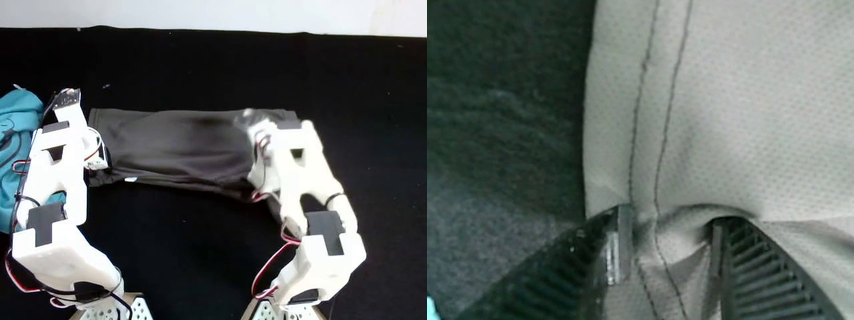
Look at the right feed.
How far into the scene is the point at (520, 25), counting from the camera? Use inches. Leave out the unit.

4.8

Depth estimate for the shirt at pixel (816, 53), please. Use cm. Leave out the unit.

11.5

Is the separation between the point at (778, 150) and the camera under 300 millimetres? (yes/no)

Yes.

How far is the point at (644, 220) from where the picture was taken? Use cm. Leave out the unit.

13.3

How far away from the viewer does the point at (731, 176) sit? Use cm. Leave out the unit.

12.6

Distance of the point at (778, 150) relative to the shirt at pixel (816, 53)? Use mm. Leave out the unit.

26

